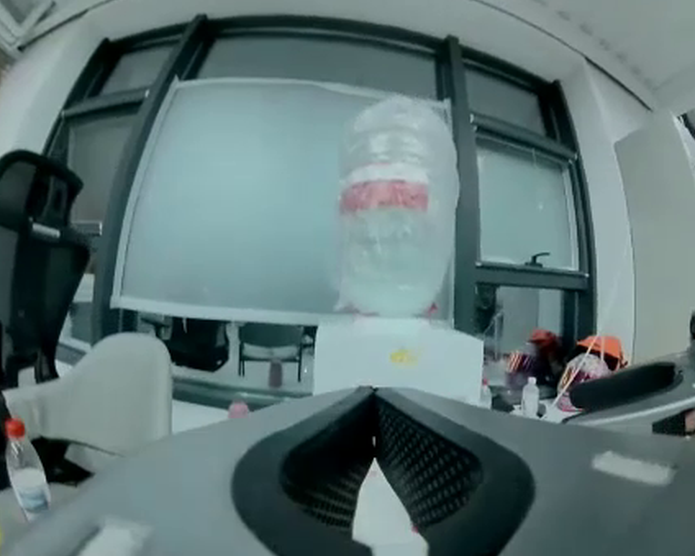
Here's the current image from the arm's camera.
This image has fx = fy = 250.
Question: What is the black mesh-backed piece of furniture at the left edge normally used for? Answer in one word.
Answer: Sitting

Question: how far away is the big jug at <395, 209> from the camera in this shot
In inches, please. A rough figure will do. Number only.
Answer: 17

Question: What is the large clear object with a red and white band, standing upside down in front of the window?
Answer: It is a large plastic water bottle on a dispenser.

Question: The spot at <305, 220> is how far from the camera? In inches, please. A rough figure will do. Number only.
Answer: 42

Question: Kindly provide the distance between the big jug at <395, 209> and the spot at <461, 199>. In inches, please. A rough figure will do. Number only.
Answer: 31

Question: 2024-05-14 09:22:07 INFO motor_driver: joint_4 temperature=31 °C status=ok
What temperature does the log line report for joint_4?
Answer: The log line reports 31 °C for joint_4.

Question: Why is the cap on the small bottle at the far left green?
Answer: It isn't green; that cap is red.

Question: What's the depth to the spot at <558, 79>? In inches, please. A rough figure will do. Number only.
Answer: 45

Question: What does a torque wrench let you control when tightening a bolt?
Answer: It lets you control how much turning force is applied to the bolt.

